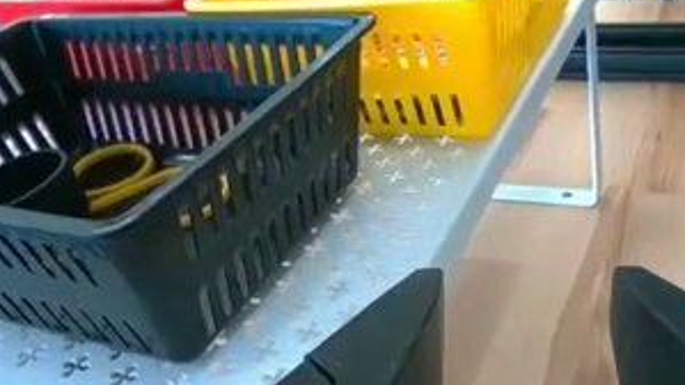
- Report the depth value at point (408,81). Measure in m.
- around 0.242 metres
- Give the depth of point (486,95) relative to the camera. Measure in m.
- around 0.237 metres
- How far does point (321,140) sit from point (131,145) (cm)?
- around 10.5 centimetres
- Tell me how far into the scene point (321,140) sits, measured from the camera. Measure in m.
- around 0.211 metres
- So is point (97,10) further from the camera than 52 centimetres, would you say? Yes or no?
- no
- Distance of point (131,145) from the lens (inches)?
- around 11.4 inches
